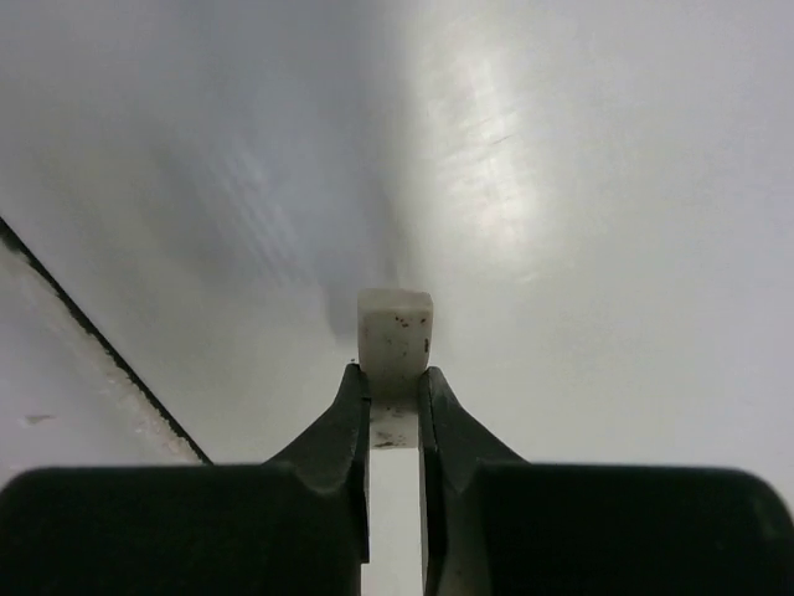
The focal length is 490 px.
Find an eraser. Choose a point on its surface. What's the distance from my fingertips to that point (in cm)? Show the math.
Where the fingertips would meet: pixel (396, 375), depth: about 14.9 cm
Eraser: pixel (395, 317), depth: about 12.9 cm
Ahead = object depth - fingertip depth = 12.9 - 14.9 = -2.0 cm
Right of the fingertips: about 0.0 cm
Down from the fingertips: about -1.8 cm
Straight-line distance = sqrt(ahead^2 + right^2 + down^2) = sqrt((-2.0)^2 + 0.0^2 + (-1.8)^2) = 2.7 cm
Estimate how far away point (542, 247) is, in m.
0.17
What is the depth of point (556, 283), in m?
0.18
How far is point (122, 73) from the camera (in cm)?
13.8
